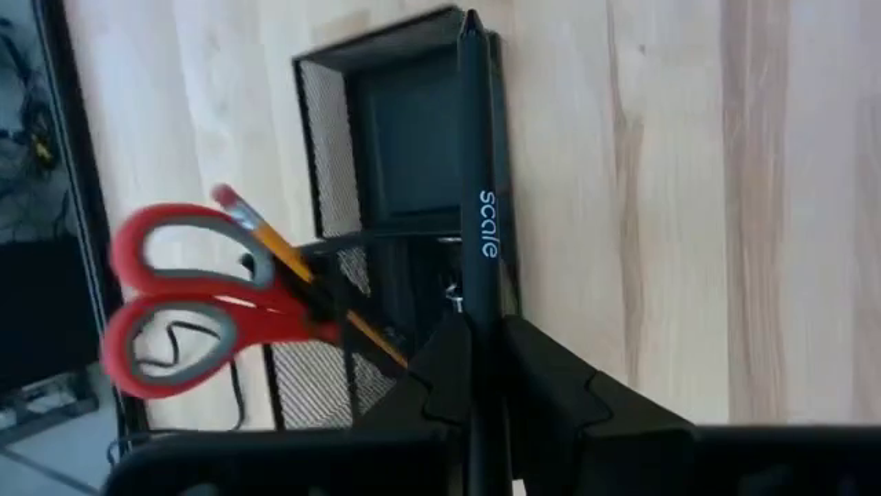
Find the gripper-frame vertical offset from the pointing axis to the black pen near (x=481, y=193). I need it in inches. Tell me briefly.
=> Looks like 1.3 inches up.
What's the depth to the black pen near (x=481, y=193) in inches? Answer in a sentence.
=> It's roughly 4.1 inches from the lens.
